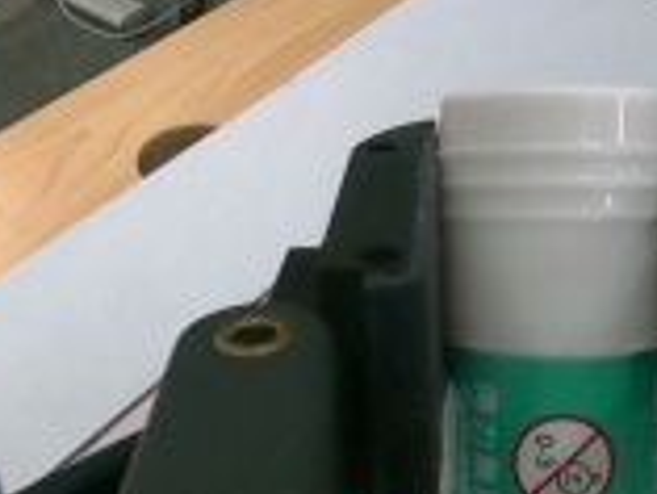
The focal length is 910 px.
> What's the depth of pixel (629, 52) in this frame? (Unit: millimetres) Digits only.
466
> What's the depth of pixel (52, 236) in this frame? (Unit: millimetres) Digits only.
418
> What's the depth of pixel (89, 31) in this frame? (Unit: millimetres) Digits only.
1648
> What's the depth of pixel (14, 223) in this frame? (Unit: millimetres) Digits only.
425
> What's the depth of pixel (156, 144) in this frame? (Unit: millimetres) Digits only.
459
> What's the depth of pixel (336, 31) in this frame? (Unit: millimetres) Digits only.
527
